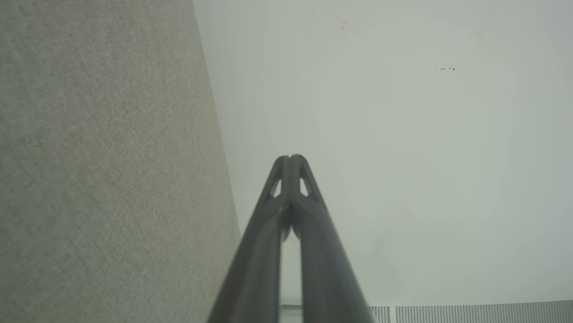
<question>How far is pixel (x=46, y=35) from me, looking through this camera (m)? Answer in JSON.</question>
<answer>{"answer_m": 0.137}</answer>
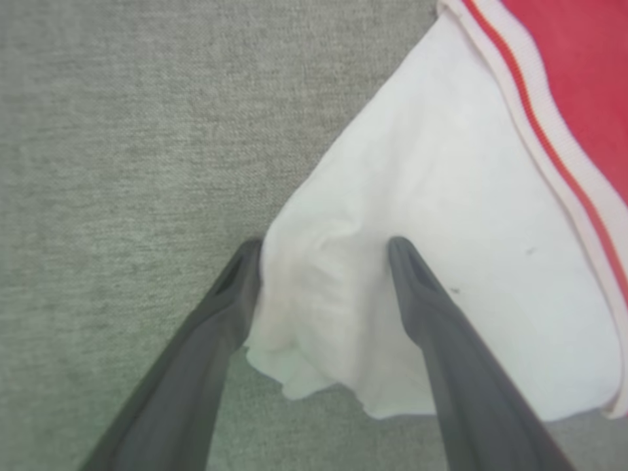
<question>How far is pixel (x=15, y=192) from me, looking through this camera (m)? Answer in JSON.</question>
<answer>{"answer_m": 0.095}</answer>
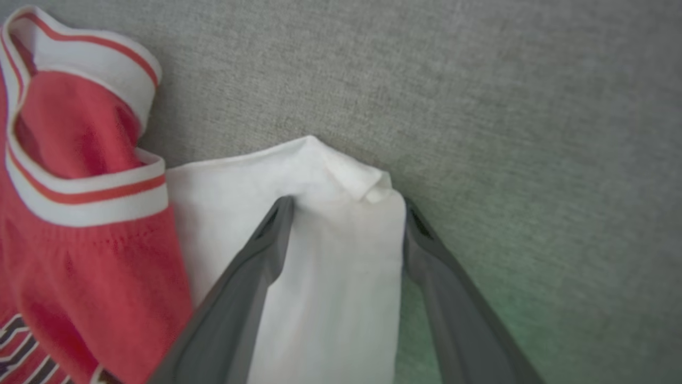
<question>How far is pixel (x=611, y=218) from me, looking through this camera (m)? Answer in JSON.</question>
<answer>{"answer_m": 0.077}</answer>
